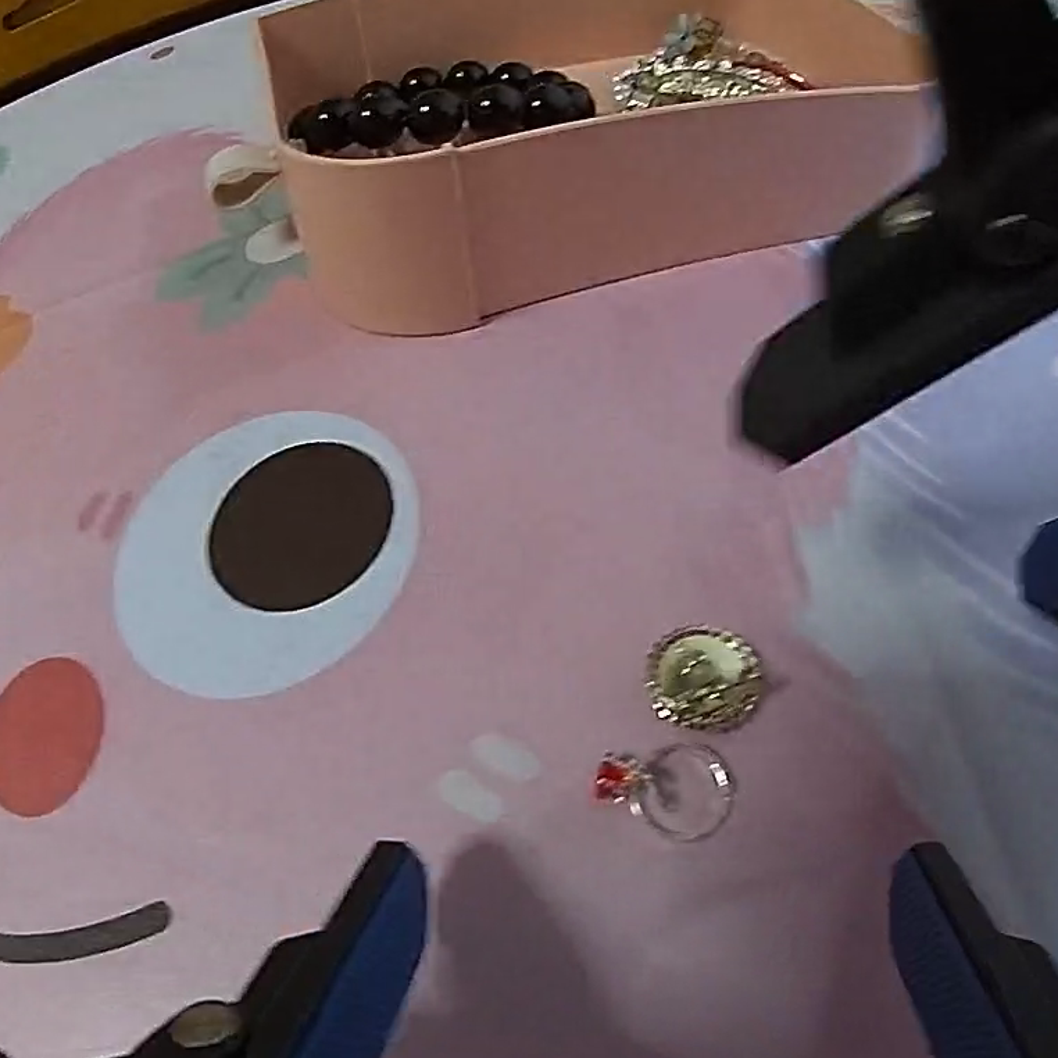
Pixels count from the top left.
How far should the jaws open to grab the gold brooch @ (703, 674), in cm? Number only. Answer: 2.1
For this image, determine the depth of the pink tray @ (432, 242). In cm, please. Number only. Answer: 16.6
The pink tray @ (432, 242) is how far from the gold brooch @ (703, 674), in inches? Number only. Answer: 4.3
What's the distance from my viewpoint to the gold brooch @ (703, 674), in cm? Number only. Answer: 15.1
